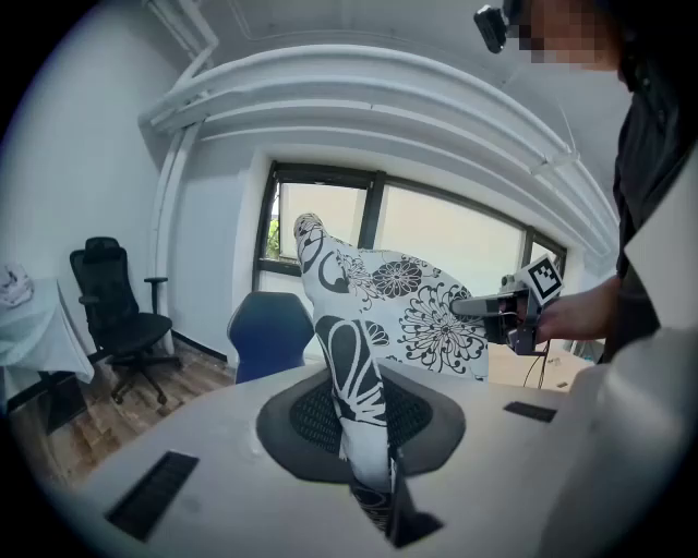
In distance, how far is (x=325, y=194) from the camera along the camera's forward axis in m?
1.154

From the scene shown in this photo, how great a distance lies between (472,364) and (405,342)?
119mm

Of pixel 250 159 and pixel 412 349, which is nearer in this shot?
pixel 412 349

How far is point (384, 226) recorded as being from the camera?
1099 mm

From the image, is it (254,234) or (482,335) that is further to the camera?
(254,234)

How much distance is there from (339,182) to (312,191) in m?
0.221

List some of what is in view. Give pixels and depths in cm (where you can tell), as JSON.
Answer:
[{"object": "chair", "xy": [269, 332], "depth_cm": 78.2}, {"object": "fabric", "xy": [360, 404]}]

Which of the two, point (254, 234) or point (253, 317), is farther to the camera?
point (254, 234)

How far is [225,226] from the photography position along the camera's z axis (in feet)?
2.925

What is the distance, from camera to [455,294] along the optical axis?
0.247 metres

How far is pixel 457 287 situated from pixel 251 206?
47.65 inches

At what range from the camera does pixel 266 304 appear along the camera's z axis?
0.797 metres

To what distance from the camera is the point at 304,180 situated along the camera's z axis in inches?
43.42

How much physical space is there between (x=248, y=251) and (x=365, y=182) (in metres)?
0.966

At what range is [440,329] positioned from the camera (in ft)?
0.760

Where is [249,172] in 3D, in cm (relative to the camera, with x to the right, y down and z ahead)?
(-62.4, -64.8, 82.3)

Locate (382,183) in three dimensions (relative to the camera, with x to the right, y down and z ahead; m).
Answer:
(0.218, -0.640, 1.022)

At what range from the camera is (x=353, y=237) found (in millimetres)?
1215
